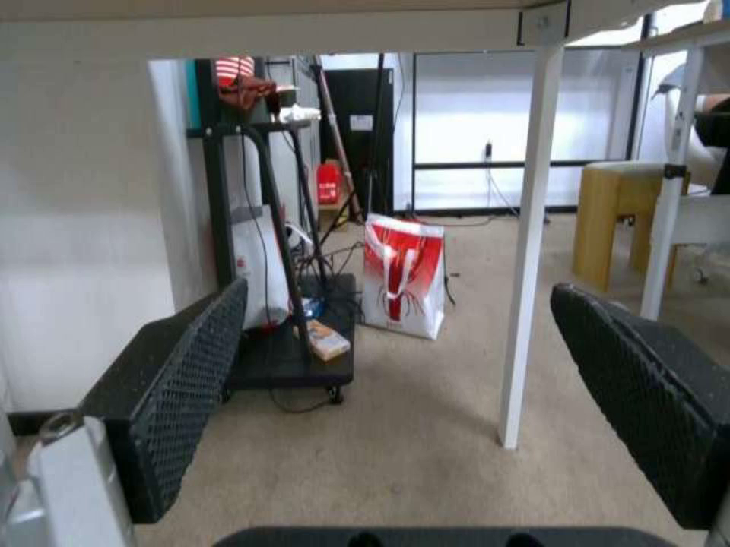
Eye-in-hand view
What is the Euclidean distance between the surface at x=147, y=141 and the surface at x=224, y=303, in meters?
About 0.879m.
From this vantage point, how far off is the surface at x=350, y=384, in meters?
About 1.146m.
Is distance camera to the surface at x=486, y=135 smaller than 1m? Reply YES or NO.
NO.
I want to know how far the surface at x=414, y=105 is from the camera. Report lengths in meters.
About 2.523m.
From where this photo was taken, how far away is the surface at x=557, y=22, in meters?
About 0.612m.
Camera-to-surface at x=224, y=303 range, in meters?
About 0.101m.
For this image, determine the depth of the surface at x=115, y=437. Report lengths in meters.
About 0.065m.
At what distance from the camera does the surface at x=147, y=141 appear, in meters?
About 0.823m.
